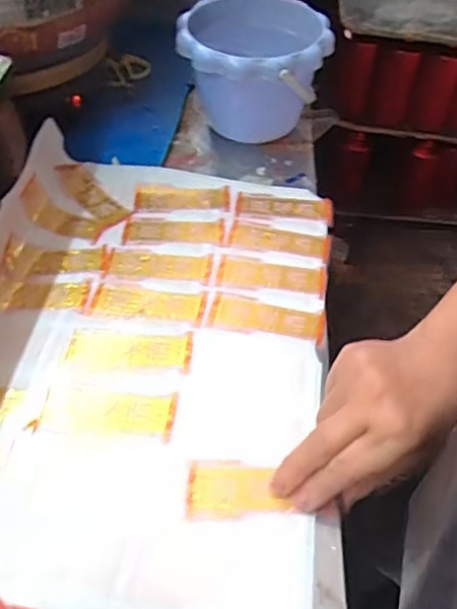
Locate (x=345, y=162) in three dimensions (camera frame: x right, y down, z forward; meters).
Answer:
(0.281, -0.343, 1.411)

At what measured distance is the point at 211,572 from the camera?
14.53 inches

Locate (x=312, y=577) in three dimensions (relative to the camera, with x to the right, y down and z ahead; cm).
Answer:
(5.0, 16.1, 36.5)

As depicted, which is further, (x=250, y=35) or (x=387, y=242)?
(x=387, y=242)

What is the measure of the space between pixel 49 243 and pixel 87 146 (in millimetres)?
130

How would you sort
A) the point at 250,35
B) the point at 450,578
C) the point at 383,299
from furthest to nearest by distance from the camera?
the point at 383,299 → the point at 250,35 → the point at 450,578

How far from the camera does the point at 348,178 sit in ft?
4.763

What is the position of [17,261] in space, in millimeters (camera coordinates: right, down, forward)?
(-178, -37, 512)

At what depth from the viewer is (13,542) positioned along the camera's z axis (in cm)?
37.5

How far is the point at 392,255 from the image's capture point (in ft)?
4.407

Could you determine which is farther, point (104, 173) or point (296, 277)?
point (104, 173)

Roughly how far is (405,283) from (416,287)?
0.026 m

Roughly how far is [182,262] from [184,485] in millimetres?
200

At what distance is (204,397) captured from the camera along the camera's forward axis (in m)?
0.439

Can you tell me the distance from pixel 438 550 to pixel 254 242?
0.334 meters

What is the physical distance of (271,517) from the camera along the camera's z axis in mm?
385

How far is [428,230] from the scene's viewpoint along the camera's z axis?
151.9cm

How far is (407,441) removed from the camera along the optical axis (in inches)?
13.86

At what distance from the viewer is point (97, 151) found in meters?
0.611

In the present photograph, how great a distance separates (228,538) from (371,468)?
0.099 meters

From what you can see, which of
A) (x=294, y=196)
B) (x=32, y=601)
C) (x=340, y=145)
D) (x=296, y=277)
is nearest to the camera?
(x=32, y=601)

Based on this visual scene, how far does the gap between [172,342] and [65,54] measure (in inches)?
11.44

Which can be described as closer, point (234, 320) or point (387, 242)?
point (234, 320)
